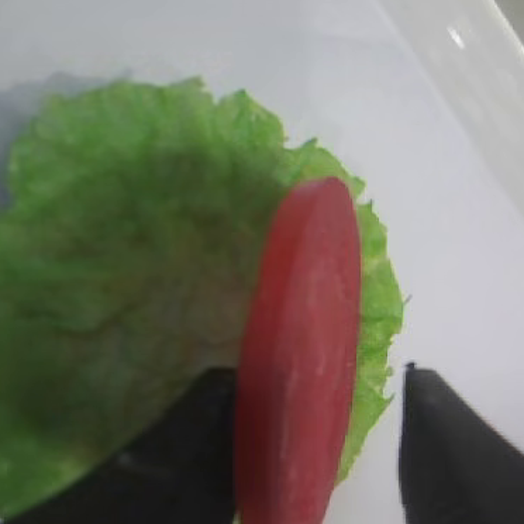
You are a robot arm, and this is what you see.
- To center the gripper on the frilly green lettuce leaf at (97, 328), go left or right?
- Left
- What forward distance along the approach axis separates the fingertips from the frilly green lettuce leaf at (97, 328)?
- About 41 mm
